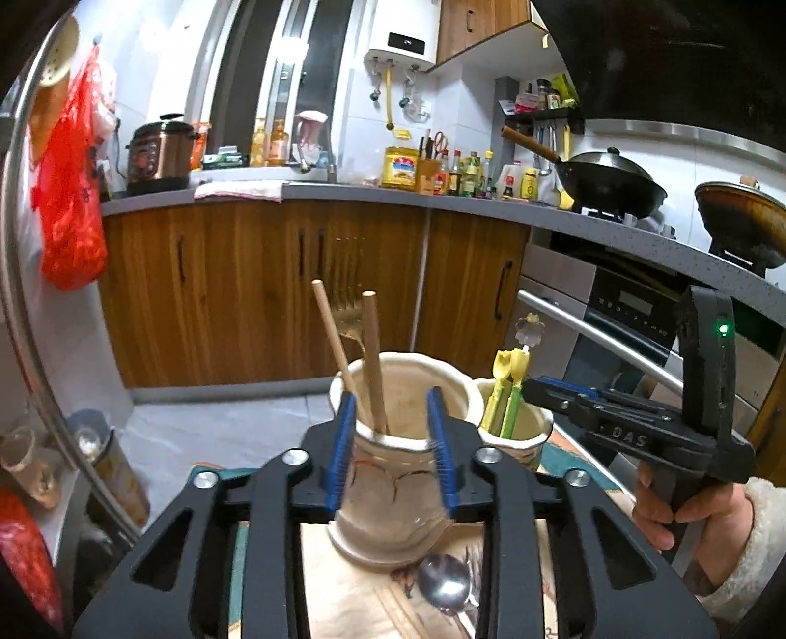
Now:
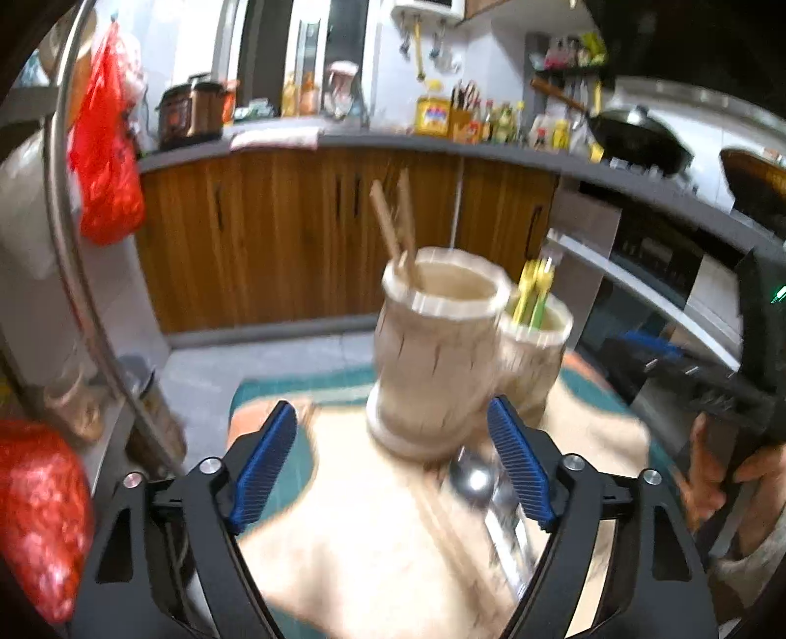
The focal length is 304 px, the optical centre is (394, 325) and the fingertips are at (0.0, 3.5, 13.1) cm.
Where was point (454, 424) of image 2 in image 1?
[421, 535]
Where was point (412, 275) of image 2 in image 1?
[371, 376]
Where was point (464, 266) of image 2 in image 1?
[428, 364]
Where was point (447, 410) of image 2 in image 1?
[413, 525]
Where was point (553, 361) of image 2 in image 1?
[533, 456]
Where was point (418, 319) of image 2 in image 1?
[371, 448]
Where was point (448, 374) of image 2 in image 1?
[410, 501]
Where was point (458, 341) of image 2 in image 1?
[420, 468]
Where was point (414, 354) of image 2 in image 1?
[370, 482]
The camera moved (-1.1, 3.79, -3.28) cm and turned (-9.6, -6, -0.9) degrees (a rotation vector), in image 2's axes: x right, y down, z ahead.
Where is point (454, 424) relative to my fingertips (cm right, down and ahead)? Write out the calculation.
In image 1: (421, 535)
Lens distortion: too large to triangulate
Depth by eye ≈ 22.3 cm
Right of the camera ≈ 4.7 cm
Down from the camera ≈ 7.7 cm
Offset = (right, down, depth) - fingertips = (4.7, 7.7, 22.3) - (0.0, 3.5, 13.1) = (4.7, 4.2, 9.2) cm
If I closed now, would that point be between the fingertips? no
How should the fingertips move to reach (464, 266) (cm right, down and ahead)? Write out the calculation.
In image 1: (428, 364)
Lens distortion: small
Corrected for the turn = (428, 364) rotated by (9.6, 6, 0.9) degrees = (460, 314)
Disparity in y = 314 - 266 = 48 px
Pixels from centre = 314 - 325 = -11 px
Depth = (focal length × move down - pixels from centre × move ahead) / disparity = (304 × 3.79 - (-11) × (-3.28)) / 48 = (1152.16 - 36.08) / 48 = 1116.08 / 48 = 23.3 cm
Right of the camera ≈ 5.5 cm
Down from the camera ≈ -4.6 cm
Offset = (right, down, depth) - fingertips = (5.5, -4.6, 23.3) - (0.0, 3.5, 13.1) = (5.5, -8.1, 10.2) cm
If I closed now, would that point be between the fingertips? no
